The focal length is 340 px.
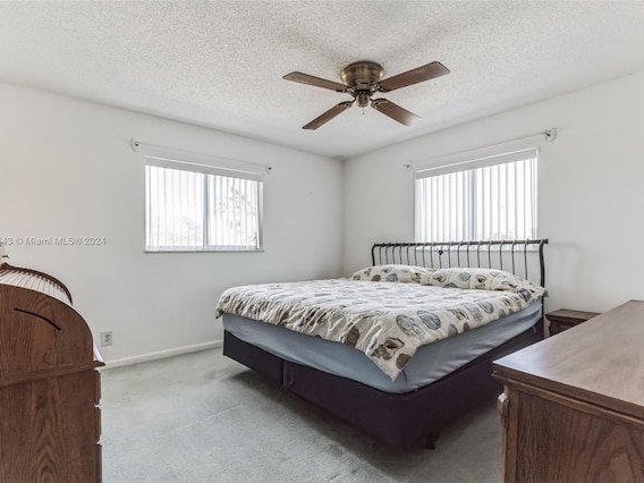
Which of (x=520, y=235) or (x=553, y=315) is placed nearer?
(x=553, y=315)

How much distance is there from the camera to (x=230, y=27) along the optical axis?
1941 millimetres

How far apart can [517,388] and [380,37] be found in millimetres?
1990

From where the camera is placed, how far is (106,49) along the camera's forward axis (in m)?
2.15

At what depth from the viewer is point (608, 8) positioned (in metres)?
1.78

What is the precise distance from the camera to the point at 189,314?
350cm

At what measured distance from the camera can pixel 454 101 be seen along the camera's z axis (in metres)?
2.95

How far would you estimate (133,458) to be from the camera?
1.70 meters

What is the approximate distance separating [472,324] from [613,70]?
2241 mm

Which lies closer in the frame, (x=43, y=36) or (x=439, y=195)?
(x=43, y=36)

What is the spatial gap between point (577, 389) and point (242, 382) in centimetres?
241

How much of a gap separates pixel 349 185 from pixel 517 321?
2.97 meters

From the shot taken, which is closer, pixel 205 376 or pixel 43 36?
pixel 43 36

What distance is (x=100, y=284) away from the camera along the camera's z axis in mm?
3009

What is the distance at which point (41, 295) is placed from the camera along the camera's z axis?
2.83 feet

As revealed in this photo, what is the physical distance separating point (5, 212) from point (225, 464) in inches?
101

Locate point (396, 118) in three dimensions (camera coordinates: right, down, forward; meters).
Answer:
(0.58, -0.95, 2.61)

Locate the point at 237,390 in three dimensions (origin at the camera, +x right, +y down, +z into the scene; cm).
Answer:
(-63, 111, 251)

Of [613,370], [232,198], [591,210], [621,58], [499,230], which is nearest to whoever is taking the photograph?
[613,370]

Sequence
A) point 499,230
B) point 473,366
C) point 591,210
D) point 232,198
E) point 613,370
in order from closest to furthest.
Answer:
point 613,370 → point 473,366 → point 591,210 → point 499,230 → point 232,198

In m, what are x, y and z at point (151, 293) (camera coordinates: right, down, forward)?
(-1.66, 0.50, 3.28)

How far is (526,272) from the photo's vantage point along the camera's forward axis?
3083 mm

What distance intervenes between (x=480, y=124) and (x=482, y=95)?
612 millimetres
